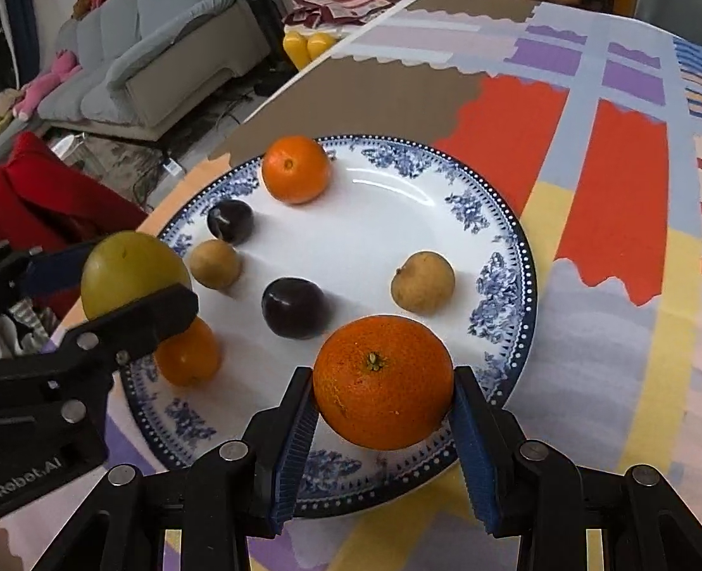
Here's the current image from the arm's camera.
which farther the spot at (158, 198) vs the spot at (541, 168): the spot at (158, 198)
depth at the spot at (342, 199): 224 mm
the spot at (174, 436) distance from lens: 156 mm
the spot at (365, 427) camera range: 96 mm
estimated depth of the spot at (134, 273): 125 mm
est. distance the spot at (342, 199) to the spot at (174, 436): 157 mm
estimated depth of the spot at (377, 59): 330 mm
